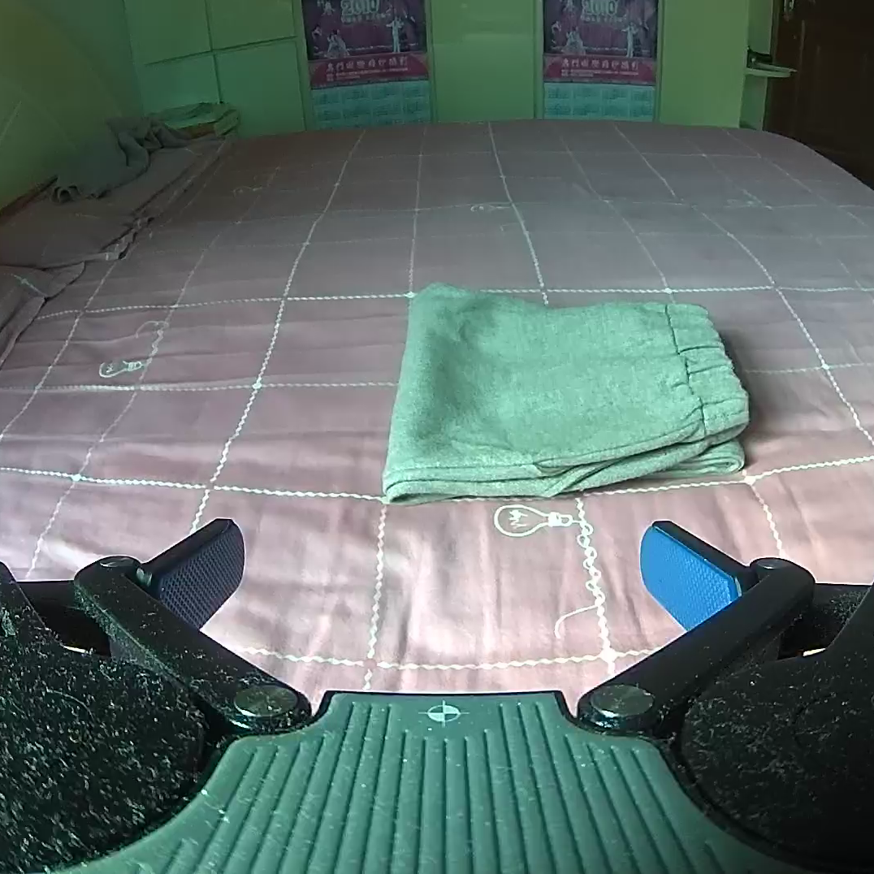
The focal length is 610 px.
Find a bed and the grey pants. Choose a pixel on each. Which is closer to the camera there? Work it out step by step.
Bed: at (729, 209), depth ~ 90.7 cm
Grey pants: at (559, 387), depth ~ 52.2 cm
Compare the depths: 52.2 < 90.7
Closer: grey pants
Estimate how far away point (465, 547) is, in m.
0.43
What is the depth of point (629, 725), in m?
0.06
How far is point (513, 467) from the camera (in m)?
0.45
